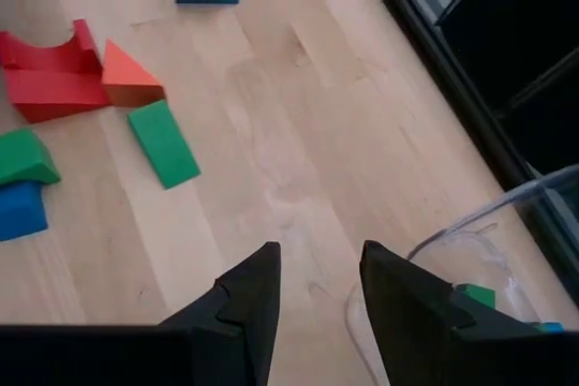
If the camera were level and pointing due north, would the blue block at <8, 214> be toward the east or west?
Answer: west
Suppose a hand presses on the camera-view left side of the blue block at <8, 214> and shoves it sideways; will the blue block at <8, 214> go away from the gripper or toward the gripper?
Answer: toward the gripper
If the robot turns its camera a little to the left, does the red arch block at <72, 57> move toward the middle of the view?
Answer: yes
